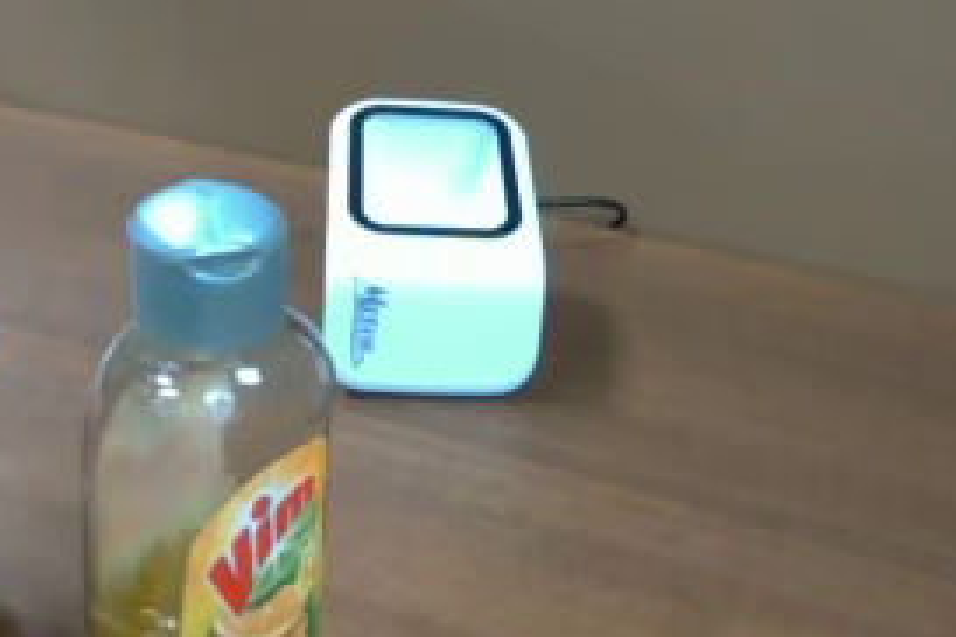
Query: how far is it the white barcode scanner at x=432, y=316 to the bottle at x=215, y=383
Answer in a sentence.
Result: The distance separating the white barcode scanner at x=432, y=316 and the bottle at x=215, y=383 is roughly 9.1 inches.
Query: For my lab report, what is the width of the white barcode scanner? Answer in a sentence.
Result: The white barcode scanner has a width of 3.4 inches.
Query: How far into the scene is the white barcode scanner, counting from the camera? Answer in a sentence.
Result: The camera is separated from the white barcode scanner by 18.0 inches.
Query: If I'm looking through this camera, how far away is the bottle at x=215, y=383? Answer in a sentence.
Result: The bottle at x=215, y=383 is at a depth of 9.0 inches.
